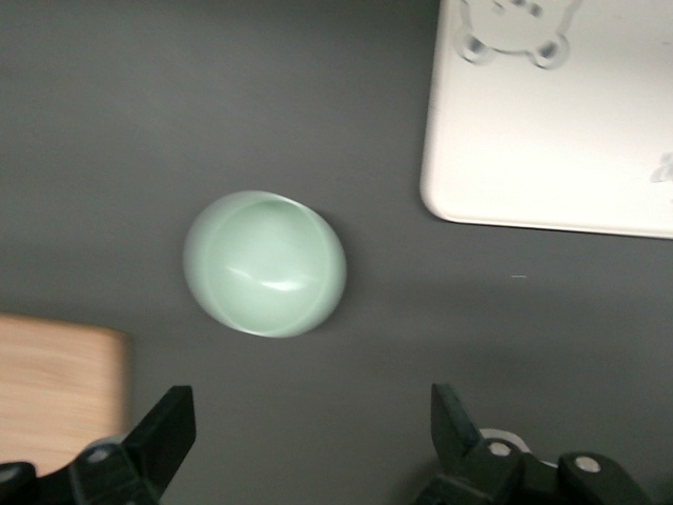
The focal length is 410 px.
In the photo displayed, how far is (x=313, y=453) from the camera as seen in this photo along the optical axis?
473 mm

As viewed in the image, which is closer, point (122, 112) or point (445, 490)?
point (445, 490)

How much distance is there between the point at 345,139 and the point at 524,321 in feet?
0.90

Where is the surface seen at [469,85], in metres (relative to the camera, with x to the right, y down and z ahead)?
(0.128, -0.169, 0.400)

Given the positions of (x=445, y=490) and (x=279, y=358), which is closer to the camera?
(x=445, y=490)

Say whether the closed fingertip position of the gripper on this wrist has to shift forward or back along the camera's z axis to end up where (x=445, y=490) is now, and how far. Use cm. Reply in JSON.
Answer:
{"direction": "back", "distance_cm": 8.1}

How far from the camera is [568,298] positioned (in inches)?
17.21

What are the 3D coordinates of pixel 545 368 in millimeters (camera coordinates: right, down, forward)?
(229, 124, 451)

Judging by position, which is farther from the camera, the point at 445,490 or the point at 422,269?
the point at 422,269

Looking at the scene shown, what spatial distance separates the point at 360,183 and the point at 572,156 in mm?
215

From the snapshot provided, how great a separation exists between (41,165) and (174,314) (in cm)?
20.7

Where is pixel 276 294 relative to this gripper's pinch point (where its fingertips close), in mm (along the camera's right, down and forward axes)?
(-56, -23, 263)

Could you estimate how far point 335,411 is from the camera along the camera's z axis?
1.523 feet

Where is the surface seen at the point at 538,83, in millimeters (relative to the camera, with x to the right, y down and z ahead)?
(196, -170, 397)

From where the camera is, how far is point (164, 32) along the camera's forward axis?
0.40 m

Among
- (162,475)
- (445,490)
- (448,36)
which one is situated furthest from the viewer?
(448,36)

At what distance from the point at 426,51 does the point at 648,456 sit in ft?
1.69

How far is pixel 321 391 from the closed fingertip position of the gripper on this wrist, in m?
0.31

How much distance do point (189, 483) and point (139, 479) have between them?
0.47 metres

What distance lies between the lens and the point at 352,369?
0.46 m

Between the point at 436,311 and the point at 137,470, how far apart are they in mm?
375

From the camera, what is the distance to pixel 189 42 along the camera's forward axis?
1.323ft

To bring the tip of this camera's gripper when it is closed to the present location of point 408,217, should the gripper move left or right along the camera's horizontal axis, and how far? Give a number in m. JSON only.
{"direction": "right", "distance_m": 0.082}

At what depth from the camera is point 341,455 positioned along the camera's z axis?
47.3 cm

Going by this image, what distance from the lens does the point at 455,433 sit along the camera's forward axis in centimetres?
11.7

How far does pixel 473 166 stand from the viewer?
1.351 ft

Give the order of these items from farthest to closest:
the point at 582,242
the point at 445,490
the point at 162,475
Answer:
the point at 582,242 > the point at 162,475 > the point at 445,490
